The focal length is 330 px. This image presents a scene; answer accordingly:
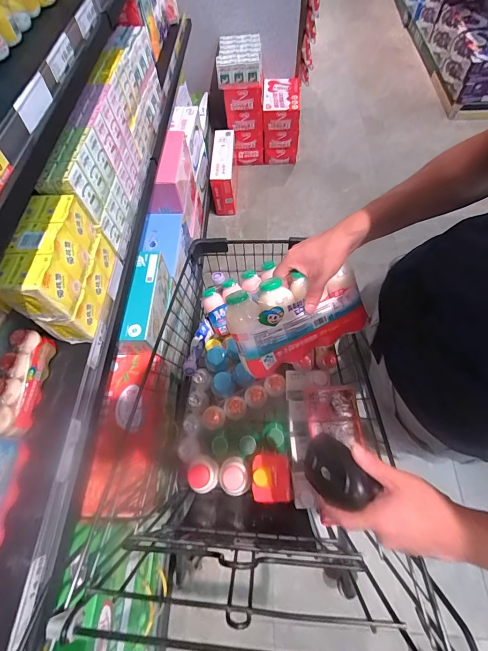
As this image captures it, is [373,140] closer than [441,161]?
No

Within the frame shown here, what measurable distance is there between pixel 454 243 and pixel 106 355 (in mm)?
627

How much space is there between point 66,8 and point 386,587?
5.929ft

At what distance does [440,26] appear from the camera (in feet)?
6.23

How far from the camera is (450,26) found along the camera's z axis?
1813 millimetres

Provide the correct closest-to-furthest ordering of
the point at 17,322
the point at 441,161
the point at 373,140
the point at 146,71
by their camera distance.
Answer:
the point at 441,161 < the point at 17,322 < the point at 146,71 < the point at 373,140

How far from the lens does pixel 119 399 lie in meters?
0.85

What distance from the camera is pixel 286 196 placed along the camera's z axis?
175.2cm

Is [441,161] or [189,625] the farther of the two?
[189,625]

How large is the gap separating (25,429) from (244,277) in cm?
53.1

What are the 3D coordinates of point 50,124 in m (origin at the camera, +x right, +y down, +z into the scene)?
(-0.288, -0.302, 0.449)

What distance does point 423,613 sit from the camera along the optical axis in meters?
0.47

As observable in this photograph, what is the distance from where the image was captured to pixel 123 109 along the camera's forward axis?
0.73 m

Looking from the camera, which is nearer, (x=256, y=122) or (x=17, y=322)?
(x=17, y=322)

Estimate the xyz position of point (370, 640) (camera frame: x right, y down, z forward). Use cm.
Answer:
(33.1, 80.9, 103.4)

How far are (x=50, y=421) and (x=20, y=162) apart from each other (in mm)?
454

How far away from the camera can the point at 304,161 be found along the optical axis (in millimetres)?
1854

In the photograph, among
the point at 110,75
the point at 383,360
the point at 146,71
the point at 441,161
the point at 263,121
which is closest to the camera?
the point at 441,161

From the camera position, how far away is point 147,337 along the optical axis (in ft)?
2.76

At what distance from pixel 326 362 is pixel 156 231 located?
0.77m

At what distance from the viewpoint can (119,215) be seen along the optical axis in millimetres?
731

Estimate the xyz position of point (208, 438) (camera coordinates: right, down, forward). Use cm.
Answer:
(-7.8, 23.0, 76.1)

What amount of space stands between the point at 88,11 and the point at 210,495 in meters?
0.97
